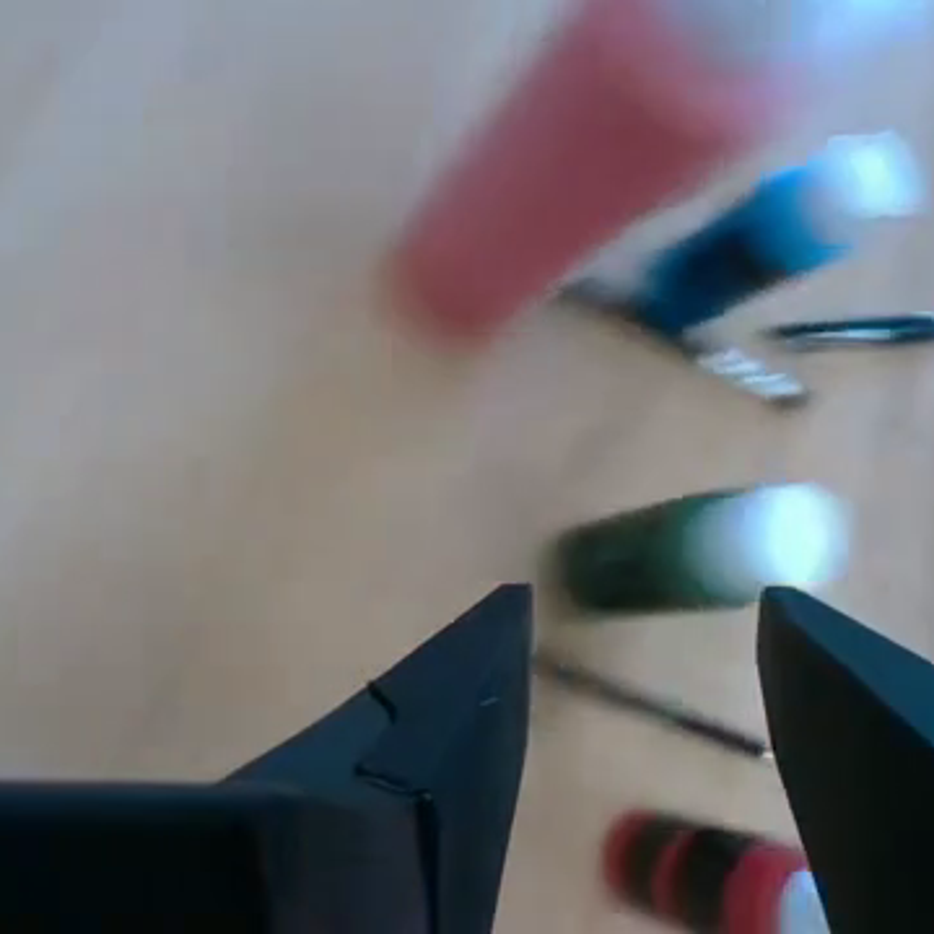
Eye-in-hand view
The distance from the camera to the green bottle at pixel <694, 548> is 21.7 cm.
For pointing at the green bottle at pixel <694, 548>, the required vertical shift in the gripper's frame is down.
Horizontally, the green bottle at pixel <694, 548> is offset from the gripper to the right.
